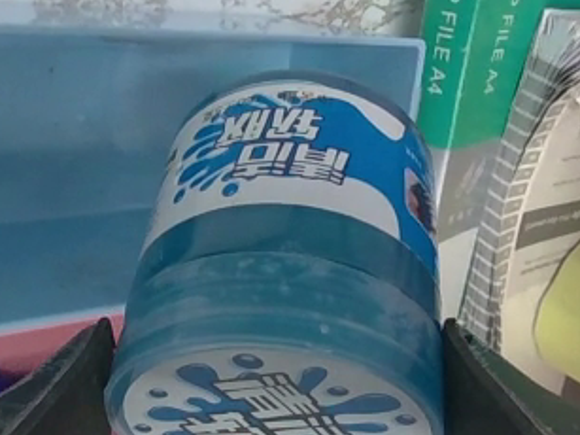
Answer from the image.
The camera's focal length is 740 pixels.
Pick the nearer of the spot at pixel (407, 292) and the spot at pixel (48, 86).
the spot at pixel (407, 292)

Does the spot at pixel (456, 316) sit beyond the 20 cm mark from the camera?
yes

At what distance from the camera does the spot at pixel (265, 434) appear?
13.6 cm

